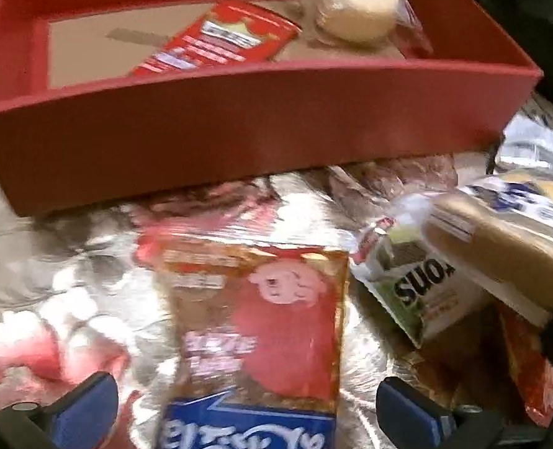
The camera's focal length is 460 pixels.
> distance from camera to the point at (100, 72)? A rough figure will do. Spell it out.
Ten inches.
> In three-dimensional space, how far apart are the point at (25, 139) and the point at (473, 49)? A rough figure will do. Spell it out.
Ten inches.
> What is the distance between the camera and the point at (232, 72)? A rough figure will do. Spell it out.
Seven inches.
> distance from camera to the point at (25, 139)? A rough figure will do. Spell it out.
Six inches.
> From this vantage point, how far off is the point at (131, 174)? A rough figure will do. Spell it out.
Eight inches.
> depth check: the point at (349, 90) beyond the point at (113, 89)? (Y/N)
Y.
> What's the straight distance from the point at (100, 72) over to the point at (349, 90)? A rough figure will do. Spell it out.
Six inches.
